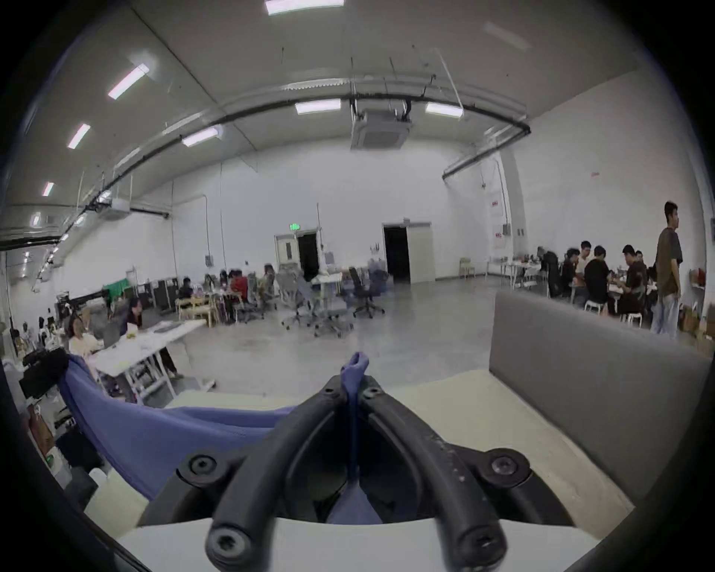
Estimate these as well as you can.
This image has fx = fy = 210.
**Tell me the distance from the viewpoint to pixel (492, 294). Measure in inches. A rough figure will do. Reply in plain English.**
Looking through the camera, pixel (492, 294) is about 182 in away.

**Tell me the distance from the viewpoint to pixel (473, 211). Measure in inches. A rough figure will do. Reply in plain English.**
Looking through the camera, pixel (473, 211) is about 262 in away.

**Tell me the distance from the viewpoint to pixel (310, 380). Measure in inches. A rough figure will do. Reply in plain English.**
Looking through the camera, pixel (310, 380) is about 83 in away.

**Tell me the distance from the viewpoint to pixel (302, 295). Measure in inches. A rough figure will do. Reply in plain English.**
Looking through the camera, pixel (302, 295) is about 134 in away.

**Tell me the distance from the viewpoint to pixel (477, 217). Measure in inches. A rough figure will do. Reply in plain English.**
Looking through the camera, pixel (477, 217) is about 264 in away.

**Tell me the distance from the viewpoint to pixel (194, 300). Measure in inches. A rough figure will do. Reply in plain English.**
Looking through the camera, pixel (194, 300) is about 162 in away.

